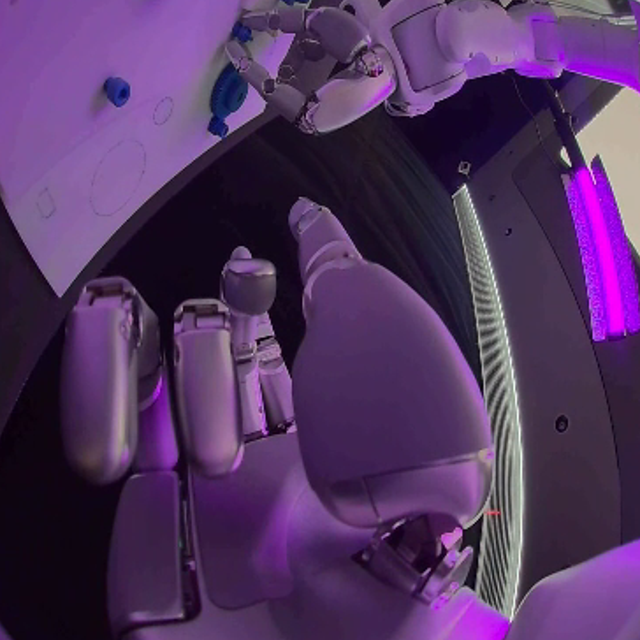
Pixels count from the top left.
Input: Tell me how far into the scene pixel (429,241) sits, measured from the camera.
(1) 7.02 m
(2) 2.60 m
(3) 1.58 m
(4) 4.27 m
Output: 3
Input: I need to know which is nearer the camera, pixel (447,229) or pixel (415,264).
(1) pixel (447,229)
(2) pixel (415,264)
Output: 2
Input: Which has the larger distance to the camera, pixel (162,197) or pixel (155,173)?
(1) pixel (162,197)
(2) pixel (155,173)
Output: 1
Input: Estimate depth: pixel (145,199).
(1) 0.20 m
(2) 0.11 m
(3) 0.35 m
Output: 1
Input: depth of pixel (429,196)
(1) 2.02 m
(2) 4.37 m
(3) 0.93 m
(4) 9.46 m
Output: 1
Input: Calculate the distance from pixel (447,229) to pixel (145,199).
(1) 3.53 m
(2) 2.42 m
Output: 2
